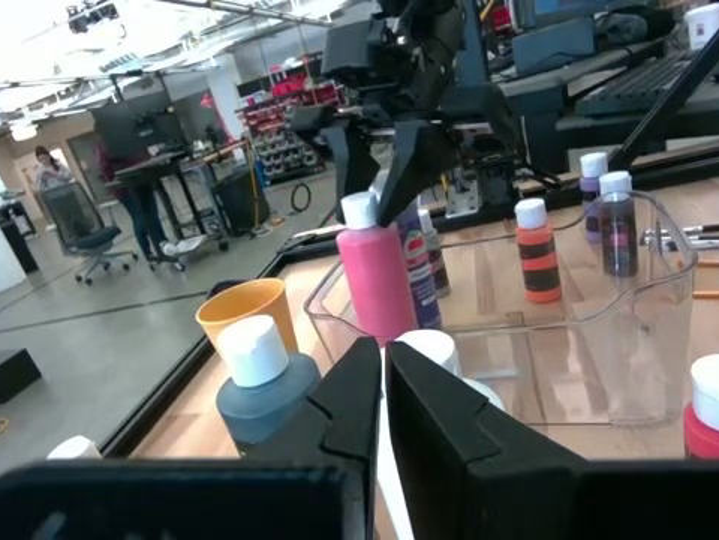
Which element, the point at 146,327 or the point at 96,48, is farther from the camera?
the point at 96,48

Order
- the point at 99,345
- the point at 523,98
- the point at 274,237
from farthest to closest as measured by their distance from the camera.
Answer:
the point at 274,237
the point at 99,345
the point at 523,98

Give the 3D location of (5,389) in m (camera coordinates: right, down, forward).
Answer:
(-1.867, 0.627, 2.436)

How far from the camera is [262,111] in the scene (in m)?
4.274

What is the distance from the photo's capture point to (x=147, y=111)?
343.7 centimetres

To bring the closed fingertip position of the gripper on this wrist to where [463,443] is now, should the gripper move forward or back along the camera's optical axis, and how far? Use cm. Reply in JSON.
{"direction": "back", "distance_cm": 4.6}

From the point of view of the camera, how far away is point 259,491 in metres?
0.035

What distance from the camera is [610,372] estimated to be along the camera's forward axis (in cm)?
28.3

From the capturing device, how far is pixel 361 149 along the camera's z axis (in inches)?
14.02

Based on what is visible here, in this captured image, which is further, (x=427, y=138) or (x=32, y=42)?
(x=32, y=42)

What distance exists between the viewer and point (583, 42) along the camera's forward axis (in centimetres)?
113.0

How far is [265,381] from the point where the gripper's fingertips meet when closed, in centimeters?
12.8

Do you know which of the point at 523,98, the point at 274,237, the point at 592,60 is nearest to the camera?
the point at 523,98

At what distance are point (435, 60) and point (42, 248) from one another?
5.202 metres

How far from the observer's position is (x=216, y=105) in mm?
4427

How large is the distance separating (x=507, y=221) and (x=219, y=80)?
14.213 feet

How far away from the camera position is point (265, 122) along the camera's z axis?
14.033 ft

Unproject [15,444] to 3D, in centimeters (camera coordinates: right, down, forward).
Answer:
(-145.4, 73.7, 195.4)

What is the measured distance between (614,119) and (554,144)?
0.131m

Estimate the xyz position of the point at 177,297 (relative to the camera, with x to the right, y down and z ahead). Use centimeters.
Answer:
(-104.4, 15.8, 272.4)

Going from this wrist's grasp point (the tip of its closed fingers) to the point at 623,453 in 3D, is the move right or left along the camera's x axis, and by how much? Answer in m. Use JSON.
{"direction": "right", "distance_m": 0.140}

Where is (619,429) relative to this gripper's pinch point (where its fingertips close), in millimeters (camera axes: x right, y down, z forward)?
(146, 73, 177)

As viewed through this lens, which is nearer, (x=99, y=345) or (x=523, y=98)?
(x=523, y=98)

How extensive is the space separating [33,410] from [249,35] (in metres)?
3.558

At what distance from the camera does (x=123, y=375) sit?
215.6cm

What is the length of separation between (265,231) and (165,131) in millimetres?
1155

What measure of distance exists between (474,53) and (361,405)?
0.642 meters
